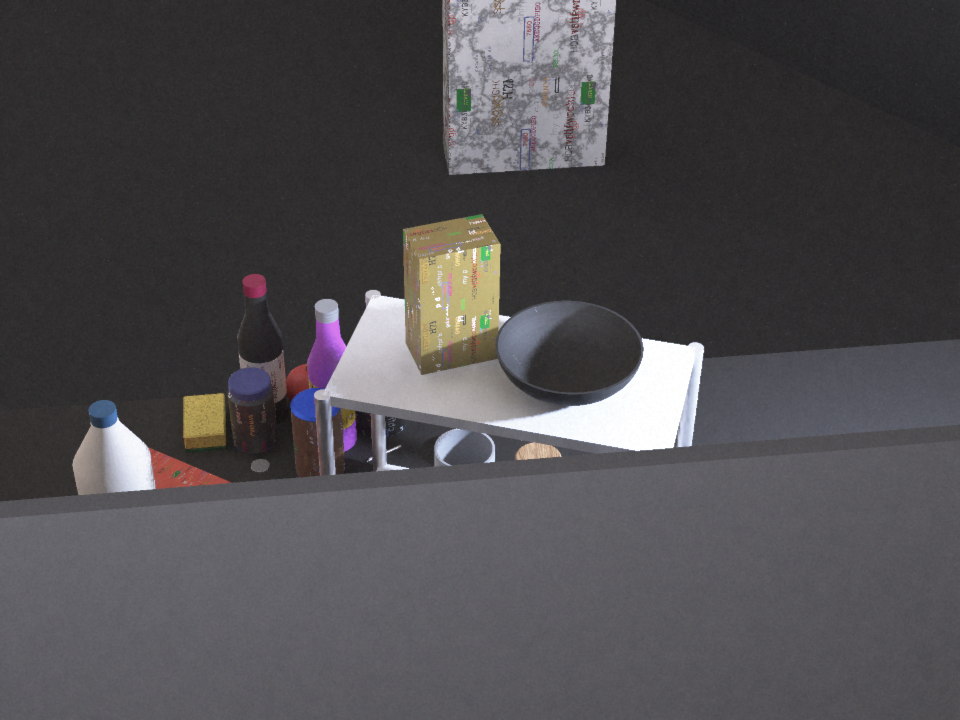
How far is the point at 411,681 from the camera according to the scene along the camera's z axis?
4.993 feet

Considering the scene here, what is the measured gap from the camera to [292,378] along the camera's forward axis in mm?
2251

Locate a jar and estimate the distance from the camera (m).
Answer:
(252, 410), 2.150 m

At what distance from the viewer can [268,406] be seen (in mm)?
2162

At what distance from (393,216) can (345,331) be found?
454mm

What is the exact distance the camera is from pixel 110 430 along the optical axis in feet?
5.940

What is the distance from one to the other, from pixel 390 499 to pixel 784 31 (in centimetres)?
336.6

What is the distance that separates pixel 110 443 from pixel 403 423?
0.523 metres

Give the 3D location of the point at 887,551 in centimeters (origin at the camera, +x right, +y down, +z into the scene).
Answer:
(37.5, 17.6, 149.0)

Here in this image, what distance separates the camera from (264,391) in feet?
7.037

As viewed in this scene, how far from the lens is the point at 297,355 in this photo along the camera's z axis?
350.2cm

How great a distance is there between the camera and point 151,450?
7.194 feet

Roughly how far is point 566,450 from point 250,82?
2460mm

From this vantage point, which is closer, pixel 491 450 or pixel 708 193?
pixel 491 450

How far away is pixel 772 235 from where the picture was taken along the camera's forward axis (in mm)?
3866

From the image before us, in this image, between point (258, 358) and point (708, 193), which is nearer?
point (258, 358)

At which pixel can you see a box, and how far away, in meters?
[451, 293], 1.814 meters

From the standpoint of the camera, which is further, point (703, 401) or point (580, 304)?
point (703, 401)

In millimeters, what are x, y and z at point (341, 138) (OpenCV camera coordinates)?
(-357, -571, 4181)
